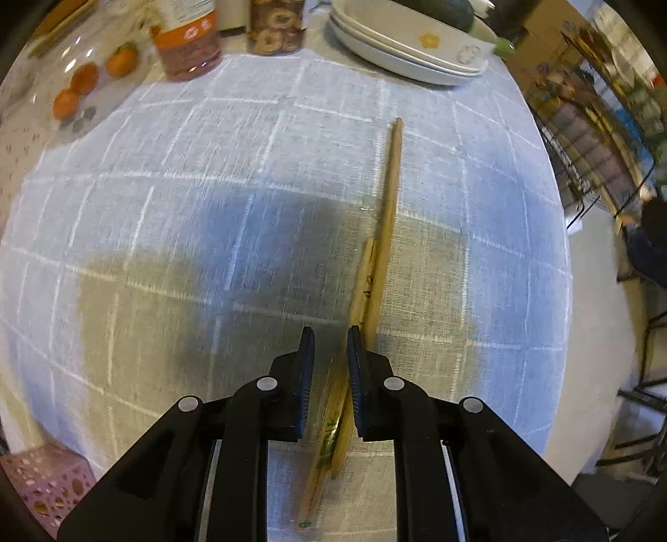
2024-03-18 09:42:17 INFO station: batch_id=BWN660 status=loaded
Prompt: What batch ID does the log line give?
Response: BWN660

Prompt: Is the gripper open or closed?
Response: Partly open

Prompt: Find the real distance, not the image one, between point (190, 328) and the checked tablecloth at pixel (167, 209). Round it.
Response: Roughly 0.07 m in a straight line.

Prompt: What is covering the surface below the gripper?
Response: It is covered with a blue and beige cloth with a pattern of white lines.

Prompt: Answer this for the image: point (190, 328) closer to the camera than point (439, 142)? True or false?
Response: true

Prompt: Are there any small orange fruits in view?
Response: Yes, at the upper left

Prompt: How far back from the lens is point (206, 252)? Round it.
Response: 0.13 m, roughly.

